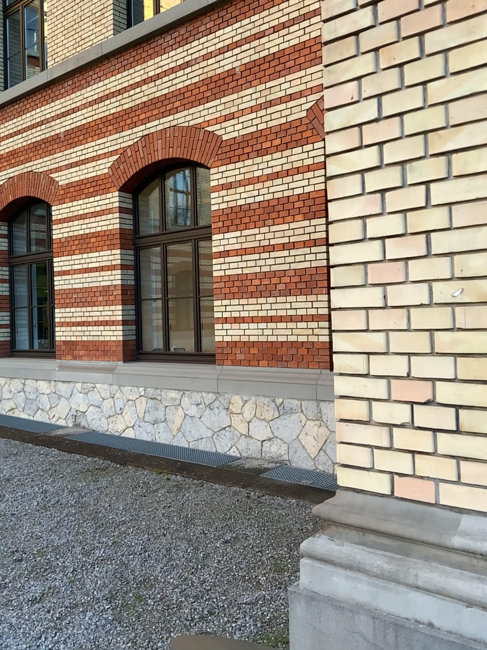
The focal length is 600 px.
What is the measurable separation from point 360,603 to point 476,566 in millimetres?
349

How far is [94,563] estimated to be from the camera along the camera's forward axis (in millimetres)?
3946

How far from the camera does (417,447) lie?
1742 millimetres

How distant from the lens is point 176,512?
4798mm

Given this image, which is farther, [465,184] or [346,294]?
[346,294]

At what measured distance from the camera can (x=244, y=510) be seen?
4.85 metres

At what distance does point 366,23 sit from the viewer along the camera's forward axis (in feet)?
5.86

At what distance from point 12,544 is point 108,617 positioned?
52.2 inches

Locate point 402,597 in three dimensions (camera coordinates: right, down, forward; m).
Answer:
(0.44, 0.75, 1.67)

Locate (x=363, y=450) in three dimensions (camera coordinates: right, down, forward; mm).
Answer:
(367, 384, 1858)

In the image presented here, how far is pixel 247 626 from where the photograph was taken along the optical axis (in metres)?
3.15

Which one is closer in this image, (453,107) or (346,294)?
(453,107)

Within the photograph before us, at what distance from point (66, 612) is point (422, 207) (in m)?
2.95

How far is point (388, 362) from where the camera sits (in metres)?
1.79

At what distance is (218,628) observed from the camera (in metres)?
3.10

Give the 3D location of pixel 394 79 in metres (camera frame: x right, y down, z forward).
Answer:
(0.44, -0.71, 1.73)

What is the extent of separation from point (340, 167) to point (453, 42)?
0.46m

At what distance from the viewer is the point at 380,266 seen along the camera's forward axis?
1.79 meters

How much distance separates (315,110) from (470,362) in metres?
1.28

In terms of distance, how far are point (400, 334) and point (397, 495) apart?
0.47 meters
